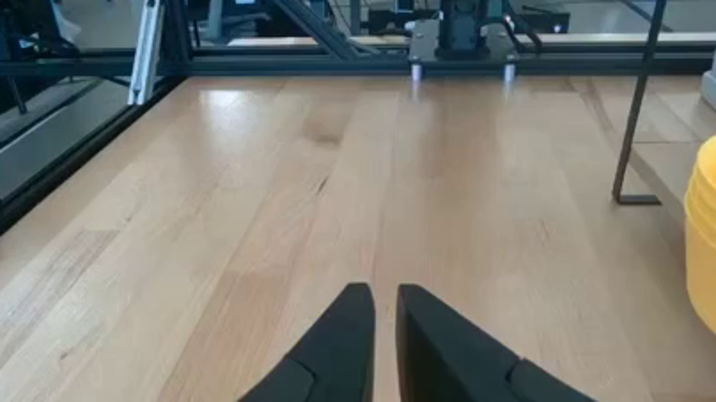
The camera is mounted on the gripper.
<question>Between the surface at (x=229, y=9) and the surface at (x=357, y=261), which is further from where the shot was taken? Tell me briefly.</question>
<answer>The surface at (x=229, y=9), it's more distant.</answer>
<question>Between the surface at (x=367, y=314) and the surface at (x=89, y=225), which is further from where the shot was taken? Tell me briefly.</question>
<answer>The surface at (x=89, y=225), it's more distant.</answer>
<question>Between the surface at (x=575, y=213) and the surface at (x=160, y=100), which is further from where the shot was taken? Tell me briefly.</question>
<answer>The surface at (x=160, y=100), it's more distant.</answer>
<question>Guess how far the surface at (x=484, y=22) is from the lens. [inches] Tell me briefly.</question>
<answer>27.7in, roughly.</answer>
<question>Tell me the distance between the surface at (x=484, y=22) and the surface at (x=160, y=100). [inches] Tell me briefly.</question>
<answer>Best guess: 16.1in.</answer>
